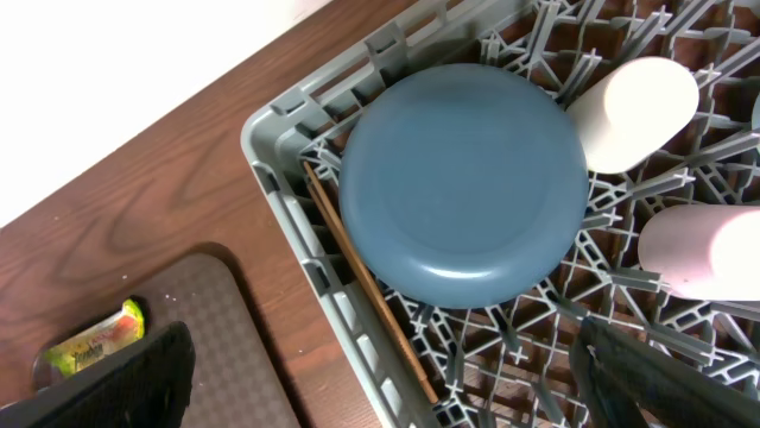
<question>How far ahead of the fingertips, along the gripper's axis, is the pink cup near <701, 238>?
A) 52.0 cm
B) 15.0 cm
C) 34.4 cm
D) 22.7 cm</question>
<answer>B</answer>
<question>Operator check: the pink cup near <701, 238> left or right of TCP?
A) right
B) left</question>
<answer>A</answer>
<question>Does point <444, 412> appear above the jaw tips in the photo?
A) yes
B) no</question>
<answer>B</answer>
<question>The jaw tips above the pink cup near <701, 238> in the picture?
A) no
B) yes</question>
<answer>A</answer>
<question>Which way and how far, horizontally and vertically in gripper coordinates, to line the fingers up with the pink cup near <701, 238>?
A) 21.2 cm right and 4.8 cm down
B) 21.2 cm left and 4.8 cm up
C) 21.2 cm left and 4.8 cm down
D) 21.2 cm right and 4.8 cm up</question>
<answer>A</answer>
